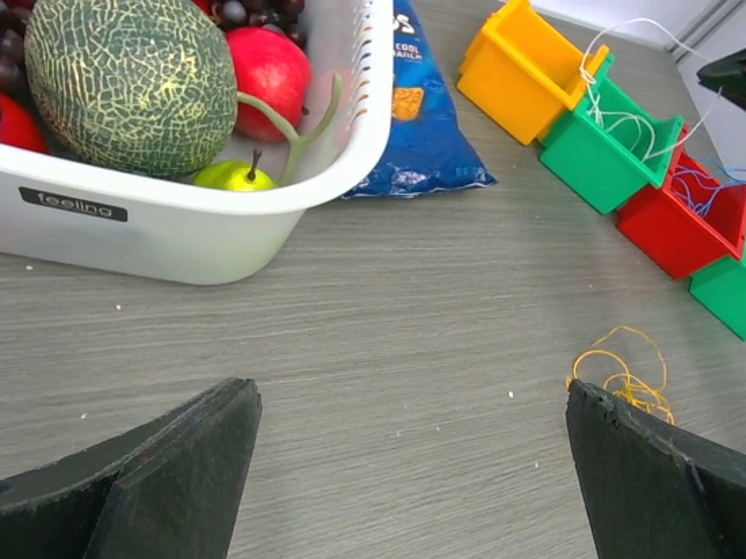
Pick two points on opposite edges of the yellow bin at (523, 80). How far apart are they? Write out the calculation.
True size: about 11.5 cm
Edges: (480, 32), (564, 112)
Apparent size = sqrt((564 - 480)^2 + (112 - 32)^2) = 116 px
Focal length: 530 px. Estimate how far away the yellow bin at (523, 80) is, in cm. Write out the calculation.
Distance = focal length * true size / apparent size = 530 * 11.5 / 116 = 52.5 cm
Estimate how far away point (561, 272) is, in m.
0.55
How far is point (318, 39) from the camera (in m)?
0.43
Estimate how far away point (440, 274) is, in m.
0.47
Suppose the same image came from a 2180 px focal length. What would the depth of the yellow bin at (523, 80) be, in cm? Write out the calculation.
Distance = focal length * true size / apparent size = 2180 * 11.5 / 116 = 216.1 cm
